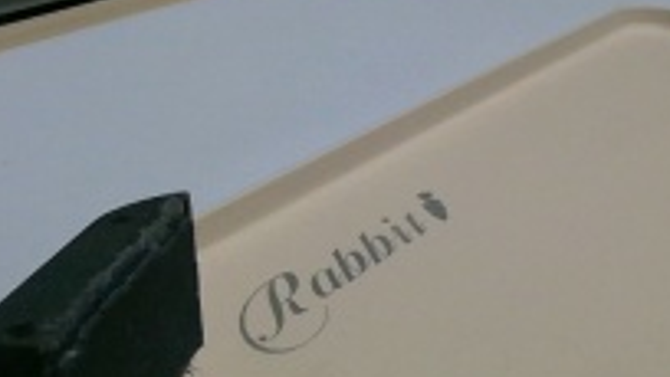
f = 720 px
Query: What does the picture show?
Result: A close view of a beige surface with a raised rim and printed lettering, next to a pale bluish-white area, with a dark gripper finger at the lower left.
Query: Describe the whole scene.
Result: A beige tray-like object with a raised rim fills the right side of the view, with the word "Rabbit" printed on it in ornate grey letters beside a small dark emblem. Behind it is a pale bluish-white surface, with a beige strip and a dark area at the top left. A dark, worn-edged gripper finger reaches in from the lower left.
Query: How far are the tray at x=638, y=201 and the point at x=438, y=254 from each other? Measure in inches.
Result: 3.6 inches
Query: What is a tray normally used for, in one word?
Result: Carrying
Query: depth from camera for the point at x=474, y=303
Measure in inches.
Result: 9.6 inches
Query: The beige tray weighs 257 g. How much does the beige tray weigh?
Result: 257 g
